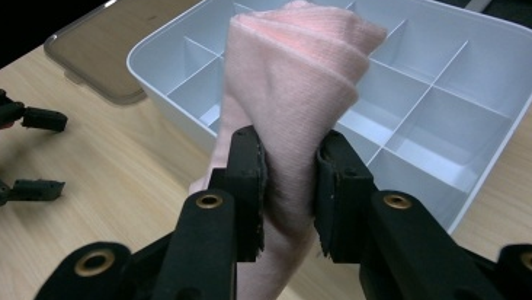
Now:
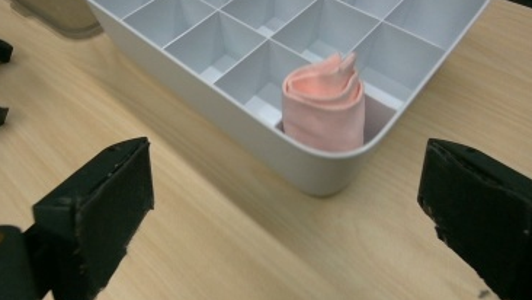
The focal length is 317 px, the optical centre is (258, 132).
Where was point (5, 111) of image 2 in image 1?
[61, 185]
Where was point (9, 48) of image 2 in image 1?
[64, 119]
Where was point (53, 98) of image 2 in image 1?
[104, 168]
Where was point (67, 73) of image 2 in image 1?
[116, 141]
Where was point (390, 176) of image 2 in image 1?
hidden
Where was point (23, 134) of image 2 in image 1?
[78, 207]
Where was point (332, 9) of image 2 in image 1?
[376, 73]
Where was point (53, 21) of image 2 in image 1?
[102, 87]
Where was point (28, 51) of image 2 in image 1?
[80, 119]
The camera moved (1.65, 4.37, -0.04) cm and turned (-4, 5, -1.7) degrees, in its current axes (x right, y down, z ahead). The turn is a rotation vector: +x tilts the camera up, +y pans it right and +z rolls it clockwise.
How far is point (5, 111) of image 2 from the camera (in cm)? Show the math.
Same point in image 1: (61, 185)
Lens distortion: small
Corrected for the turn = (61, 185) rotated by (4, -5, 1.7) degrees = (21, 158)
Shift in y = 158 - 111 = 47 px
Pixels from centre = 158 - 132 = 26 px
Depth = (focal length * move down - pixels from centre * move ahead) / shift = (317 * 4.37 - 26 * (-0.04)) / 47 = (1385.29 - (-1.04)) / 47 = 1386.33 / 47 = 29.5 cm
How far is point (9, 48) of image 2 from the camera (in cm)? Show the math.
Same point in image 1: (64, 119)
Lens distortion: small
Corrected for the turn = (64, 119) rotated by (4, -5, 1.7) degrees = (23, 89)
Shift in y = 89 - 48 = 41 px
Pixels from centre = 89 - 132 = -43 px
Depth = (focal length * move down - pixels from centre * move ahead) / shift = (317 * 4.37 - (-43) * (-0.04)) / 41 = (1385.29 - 1.72) / 41 = 1383.57 / 41 = 33.7 cm
